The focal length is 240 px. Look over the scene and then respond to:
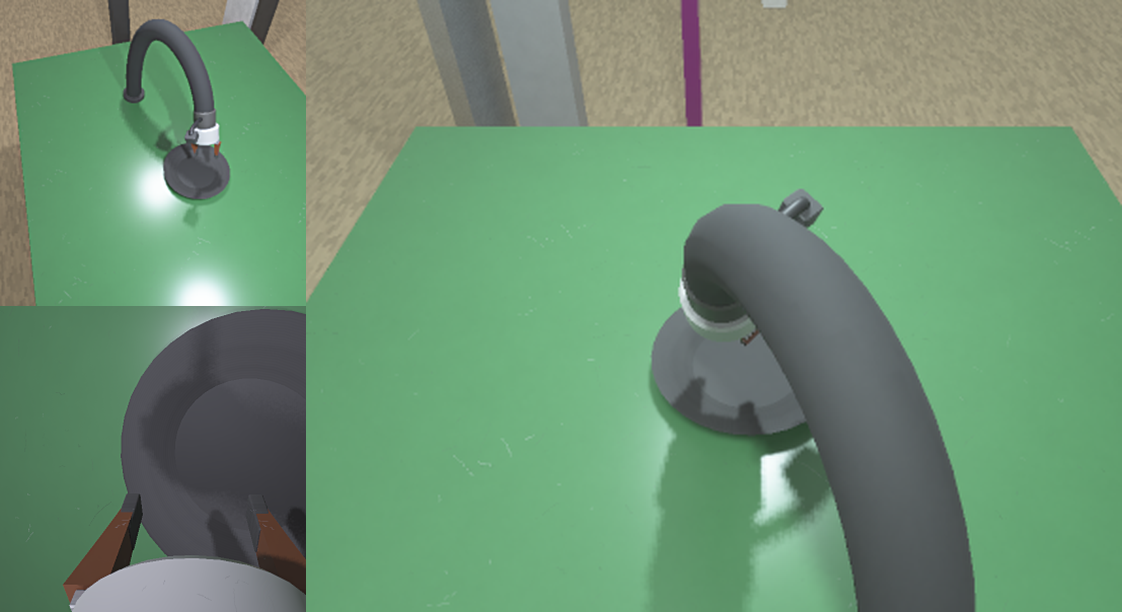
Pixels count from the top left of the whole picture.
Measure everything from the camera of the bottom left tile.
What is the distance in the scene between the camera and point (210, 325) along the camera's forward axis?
178 millimetres

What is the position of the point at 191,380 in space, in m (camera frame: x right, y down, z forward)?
(0.034, -0.070, 0.206)

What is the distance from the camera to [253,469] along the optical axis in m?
0.199

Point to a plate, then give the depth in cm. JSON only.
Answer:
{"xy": [275, 441], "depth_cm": 18.6}

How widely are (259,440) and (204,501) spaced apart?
0.251ft

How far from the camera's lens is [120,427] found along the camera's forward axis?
0.262 metres

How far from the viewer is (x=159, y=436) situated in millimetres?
230

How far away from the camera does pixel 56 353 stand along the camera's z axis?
287mm

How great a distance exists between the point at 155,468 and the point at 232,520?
8.5cm

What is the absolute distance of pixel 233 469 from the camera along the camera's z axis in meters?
0.207

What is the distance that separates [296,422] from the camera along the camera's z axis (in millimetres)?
176

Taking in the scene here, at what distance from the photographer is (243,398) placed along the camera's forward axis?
19.2 cm

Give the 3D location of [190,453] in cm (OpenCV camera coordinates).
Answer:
(3.6, -0.6, 22.4)
